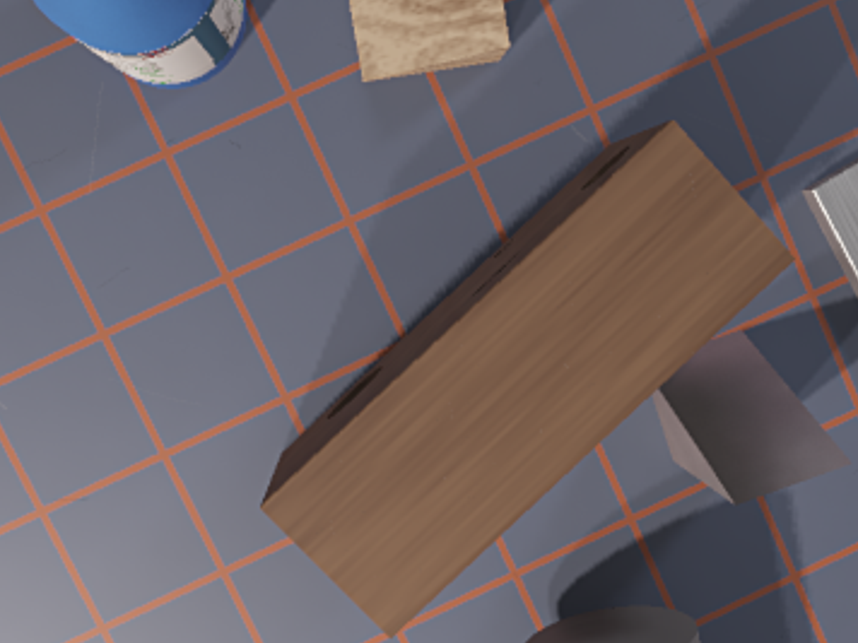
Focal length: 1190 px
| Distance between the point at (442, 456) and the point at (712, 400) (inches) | 4.8 |
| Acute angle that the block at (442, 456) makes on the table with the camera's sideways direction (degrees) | 43 |
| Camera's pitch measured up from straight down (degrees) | 5 |
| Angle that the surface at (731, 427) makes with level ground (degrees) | 63 |
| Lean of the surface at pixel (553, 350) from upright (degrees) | 90 |
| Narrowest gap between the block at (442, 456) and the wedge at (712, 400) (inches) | 0.5 |
